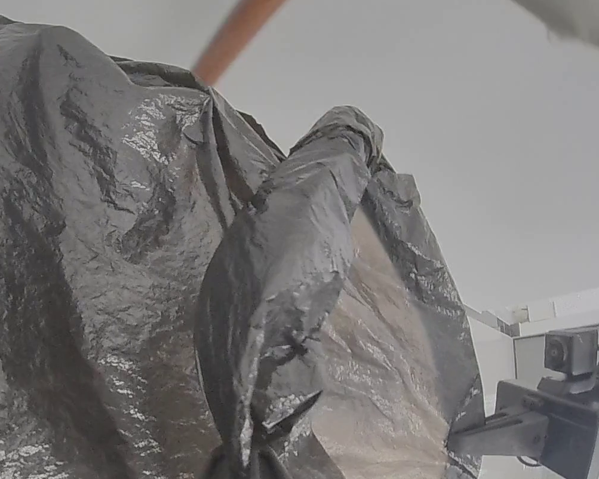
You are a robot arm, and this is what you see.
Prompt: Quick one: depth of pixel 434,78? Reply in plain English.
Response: Maybe 0.400m.

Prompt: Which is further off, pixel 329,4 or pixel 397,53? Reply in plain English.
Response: My answer is pixel 397,53.

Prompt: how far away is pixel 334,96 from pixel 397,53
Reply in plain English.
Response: Around 0.100m.

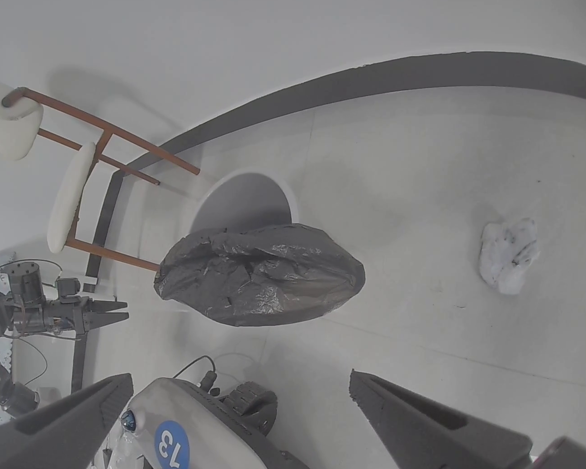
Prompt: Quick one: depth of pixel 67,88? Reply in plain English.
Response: Maybe 0.502m.

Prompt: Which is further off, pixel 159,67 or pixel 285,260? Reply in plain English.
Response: My answer is pixel 159,67.

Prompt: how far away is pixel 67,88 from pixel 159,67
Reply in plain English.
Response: Around 0.408m.

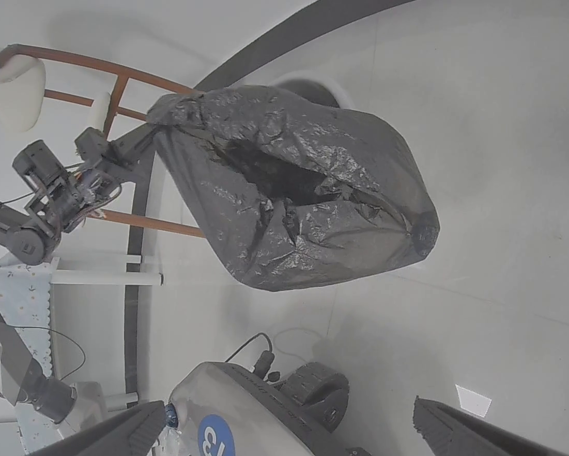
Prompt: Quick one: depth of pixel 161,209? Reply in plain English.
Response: Maybe 1.330m.

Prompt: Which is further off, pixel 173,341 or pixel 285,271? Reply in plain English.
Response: My answer is pixel 173,341.

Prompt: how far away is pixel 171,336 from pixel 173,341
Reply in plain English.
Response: Around 0.032m.

